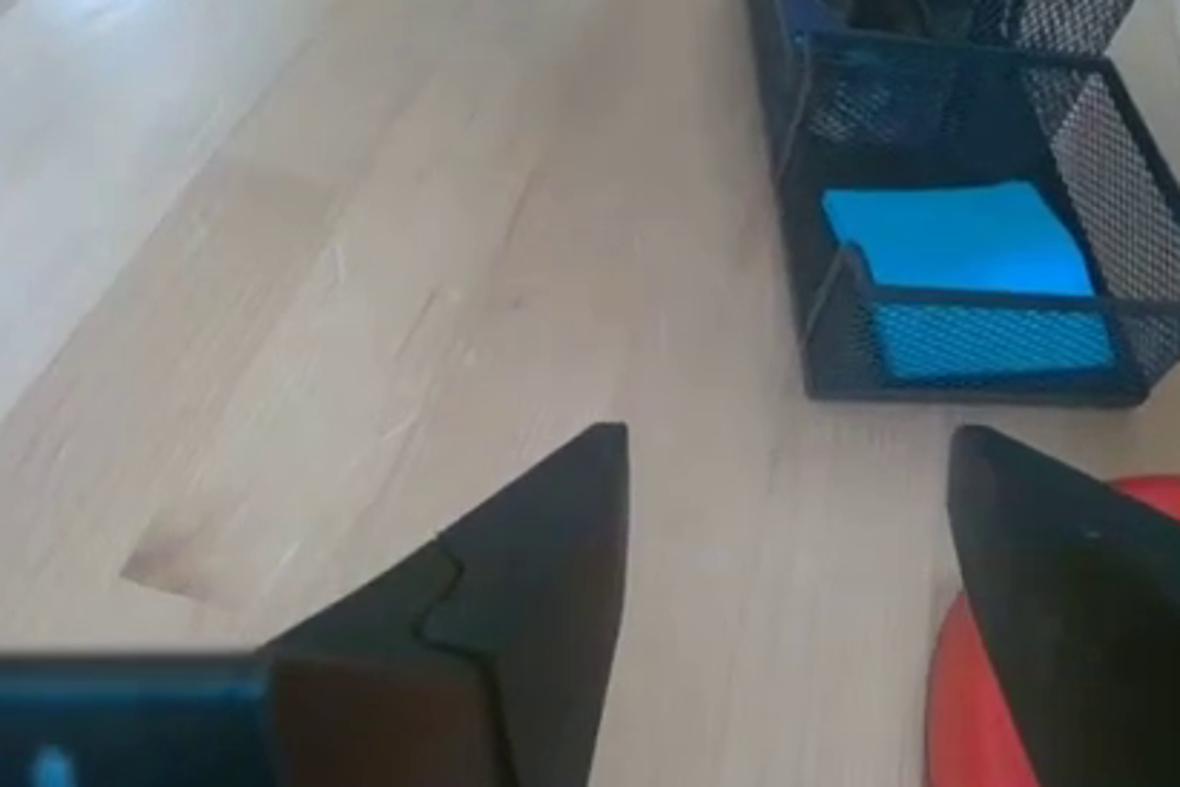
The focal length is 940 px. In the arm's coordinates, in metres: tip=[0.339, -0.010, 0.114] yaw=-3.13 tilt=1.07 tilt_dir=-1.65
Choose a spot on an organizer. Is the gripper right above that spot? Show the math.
Organizer: at (1169, 326)
Going straight down, the gripper lands at: (629, 783)
Offset right in the image ≈ 0.140 m
Offset up in the image ≈ 0.113 m
Image right, in the arm's axes = (cos(yaw), sin(yaw)) = (cos(-3.13), sin(-3.13)) = (-1.000, -0.012)
Image up, in the arm's axes = (-sin(yaw), cos(yaw)) = (0.012, -1.000)
Move = offset right × image right + offset up × image up = 0.140 × (-1.000, -0.012) + 0.113 × (0.012, -1.000) = (-0.139, -0.115) m
Goal = tip + move = (0.339, -0.010) + (-0.139, -0.115) = (0.200, -0.125) m
Length of the move = √((-0.139)² + (-0.115)²) = 0.180 m
Lined up (within 0.02 m)? 0.180 ≥ 0.02, so no
